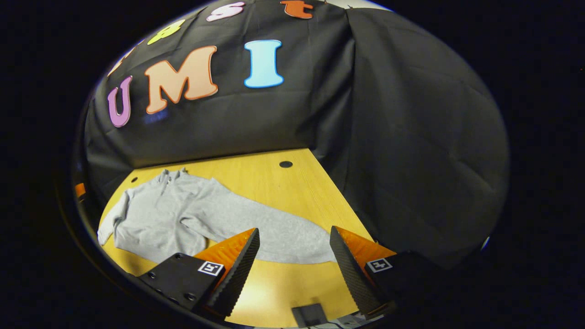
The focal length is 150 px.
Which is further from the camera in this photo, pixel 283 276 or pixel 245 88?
pixel 245 88

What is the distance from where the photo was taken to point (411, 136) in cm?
41.0

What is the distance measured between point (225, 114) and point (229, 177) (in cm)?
31.0

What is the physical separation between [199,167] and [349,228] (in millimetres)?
650

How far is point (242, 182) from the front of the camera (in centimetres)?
48.9

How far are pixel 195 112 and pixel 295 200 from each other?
1.933ft

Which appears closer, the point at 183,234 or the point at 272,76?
the point at 183,234

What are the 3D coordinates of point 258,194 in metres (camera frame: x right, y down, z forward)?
(-0.105, 0.091, 0.439)

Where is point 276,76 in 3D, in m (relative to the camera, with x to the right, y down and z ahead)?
(-0.072, -0.454, 0.512)

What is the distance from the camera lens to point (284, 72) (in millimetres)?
510

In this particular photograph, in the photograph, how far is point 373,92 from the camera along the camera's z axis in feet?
1.655

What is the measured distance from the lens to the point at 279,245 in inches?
11.29

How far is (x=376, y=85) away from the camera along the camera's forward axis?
0.468 meters

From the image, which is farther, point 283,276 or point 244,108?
point 244,108

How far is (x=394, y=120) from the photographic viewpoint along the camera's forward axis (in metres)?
0.465

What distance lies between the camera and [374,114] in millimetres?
555

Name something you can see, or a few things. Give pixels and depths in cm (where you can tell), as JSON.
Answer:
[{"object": "sleeve", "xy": [274, 233], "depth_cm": 31.5}, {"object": "small dark box", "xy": [310, 314]}]

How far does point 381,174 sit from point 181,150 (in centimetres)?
99.4
